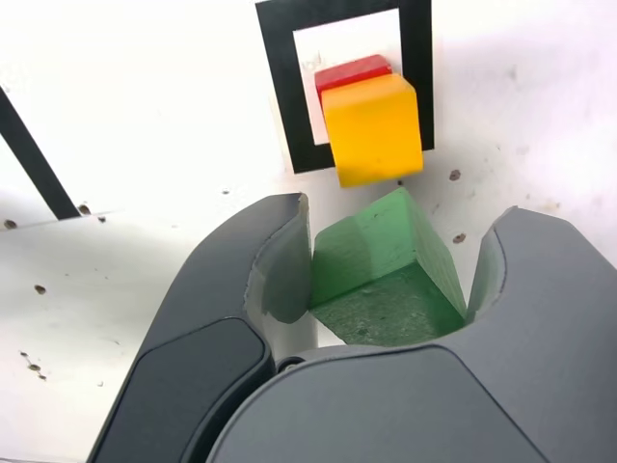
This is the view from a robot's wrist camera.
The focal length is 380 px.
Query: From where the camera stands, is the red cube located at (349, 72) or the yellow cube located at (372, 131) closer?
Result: That would be the yellow cube.
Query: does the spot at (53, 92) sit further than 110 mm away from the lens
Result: yes
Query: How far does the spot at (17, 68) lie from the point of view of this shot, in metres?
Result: The depth is 0.231 m.
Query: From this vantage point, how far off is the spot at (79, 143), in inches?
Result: Approximately 10.1 in.
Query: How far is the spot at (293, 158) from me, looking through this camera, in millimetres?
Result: Approximately 261 mm.
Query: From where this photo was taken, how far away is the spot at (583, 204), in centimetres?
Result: The depth is 27.6 cm.
